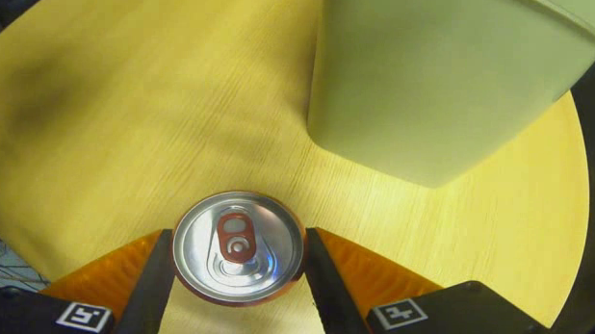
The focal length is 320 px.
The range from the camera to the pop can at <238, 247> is 13.3 cm.
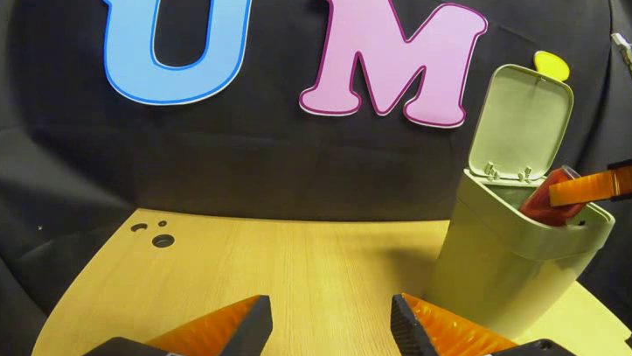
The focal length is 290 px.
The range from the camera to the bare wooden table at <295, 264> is 51.4 cm.
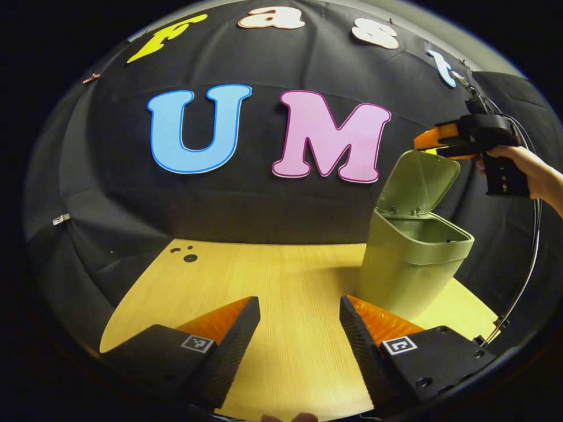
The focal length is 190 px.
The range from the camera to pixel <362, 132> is 49.3 cm.
